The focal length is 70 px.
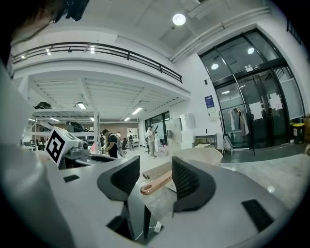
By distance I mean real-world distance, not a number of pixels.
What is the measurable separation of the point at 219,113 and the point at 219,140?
905mm

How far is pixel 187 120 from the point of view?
8.611 feet

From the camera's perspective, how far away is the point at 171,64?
10.092 feet

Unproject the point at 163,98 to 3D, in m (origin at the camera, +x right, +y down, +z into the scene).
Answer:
(0.411, -1.058, 3.312)

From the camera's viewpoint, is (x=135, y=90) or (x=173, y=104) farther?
(x=173, y=104)

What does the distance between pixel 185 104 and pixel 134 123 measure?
393.9cm

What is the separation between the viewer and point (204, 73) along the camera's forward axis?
7.280 ft

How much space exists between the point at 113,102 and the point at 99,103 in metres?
0.655

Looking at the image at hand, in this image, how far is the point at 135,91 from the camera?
243.4cm

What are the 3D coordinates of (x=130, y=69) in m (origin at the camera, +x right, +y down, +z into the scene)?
(-0.570, -1.225, 1.442)

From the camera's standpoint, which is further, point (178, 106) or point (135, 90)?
point (178, 106)

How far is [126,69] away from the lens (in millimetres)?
1391

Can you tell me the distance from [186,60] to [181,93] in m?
1.997

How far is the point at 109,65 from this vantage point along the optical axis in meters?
1.169

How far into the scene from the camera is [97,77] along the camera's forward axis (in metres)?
1.220

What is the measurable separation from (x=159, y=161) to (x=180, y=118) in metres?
2.077

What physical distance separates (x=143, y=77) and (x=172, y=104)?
2.249m

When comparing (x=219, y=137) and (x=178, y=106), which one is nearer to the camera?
(x=219, y=137)

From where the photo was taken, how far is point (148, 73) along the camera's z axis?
1659 mm

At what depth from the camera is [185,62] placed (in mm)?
2814

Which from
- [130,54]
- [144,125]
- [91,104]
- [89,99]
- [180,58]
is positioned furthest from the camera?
[144,125]

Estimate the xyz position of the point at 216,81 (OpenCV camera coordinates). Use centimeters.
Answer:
(225.2, -146.4, 204.0)

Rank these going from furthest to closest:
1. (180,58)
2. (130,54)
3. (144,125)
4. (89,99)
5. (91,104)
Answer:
(144,125)
(180,58)
(91,104)
(89,99)
(130,54)
